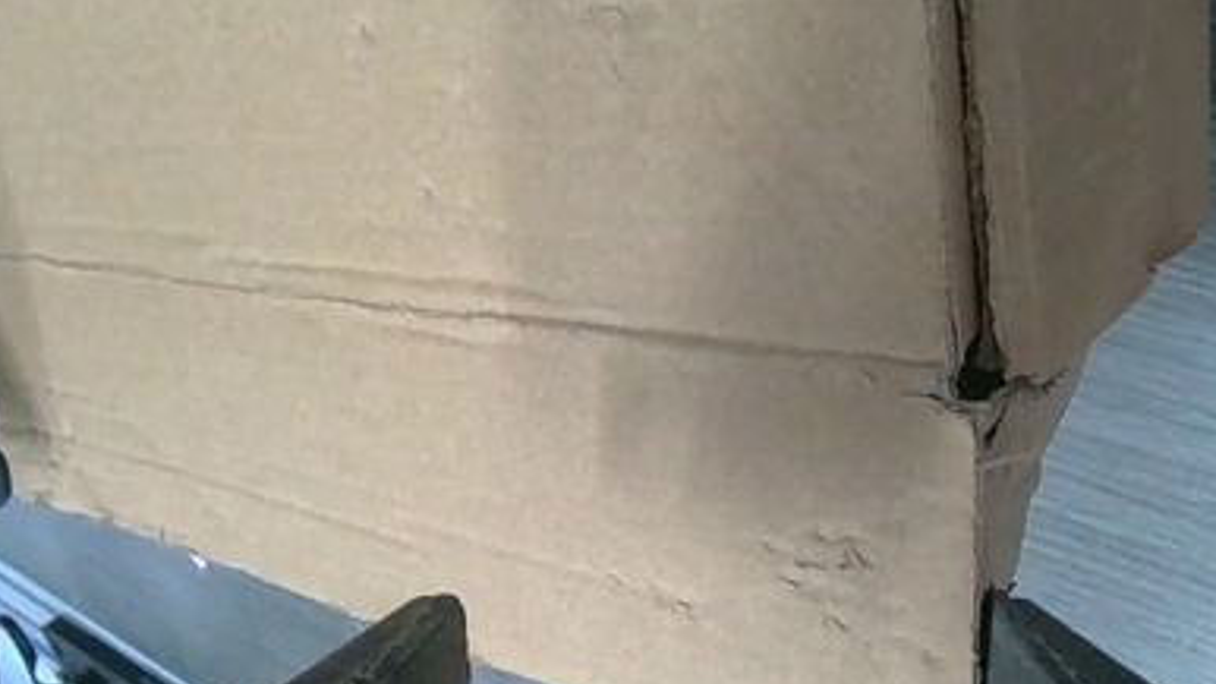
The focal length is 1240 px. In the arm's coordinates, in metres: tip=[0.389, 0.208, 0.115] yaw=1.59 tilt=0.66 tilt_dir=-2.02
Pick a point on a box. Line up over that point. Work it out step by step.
Box: at (571, 162)
Where the gripper would land: (748, 573)
Offset right in the image ≈ -0.028 m
Offset up in the image ≈ 0.047 m
Image right, in the arm's axes = (cos(yaw), sin(yaw)) = (cos(1.59), sin(1.59)) = (-0.019, 1.000)
Image up, in the arm's axes = (-sin(yaw), cos(yaw)) = (-1.000, -0.019)
Move = offset right × image right + offset up × image up = -0.028 × (-0.019, 1.000) + 0.047 × (-1.000, -0.019) = (-0.046, -0.029) m
Target = tip + move = (0.389, 0.208) + (-0.046, -0.029) = (0.343, 0.179) m
Distance to move = √((-0.046)² + (-0.029)²) = 0.054 m
Already lined up (within 0.02 m)? 0.054 ≥ 0.02, so no
